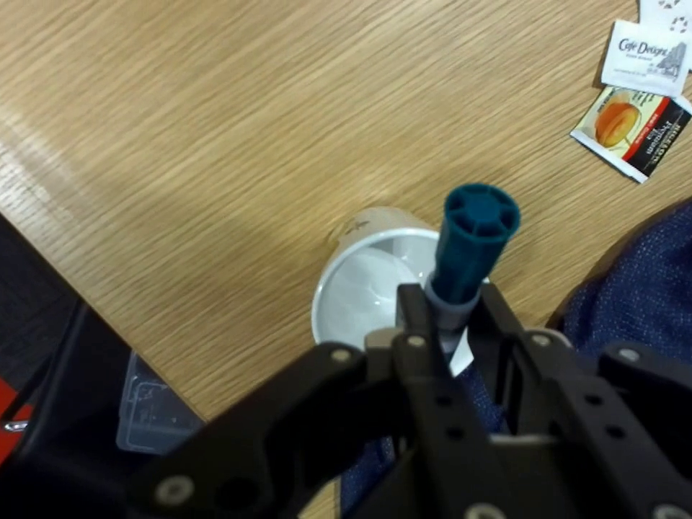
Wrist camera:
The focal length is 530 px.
### Depth to the cup, please. Tell me briefly. Not visible? Then just say not visible.
About 27.3 cm.

### The marker is how far from the camera? Tell me briefly. Not visible? Then just say not visible.
About 13.3 cm from the camera.

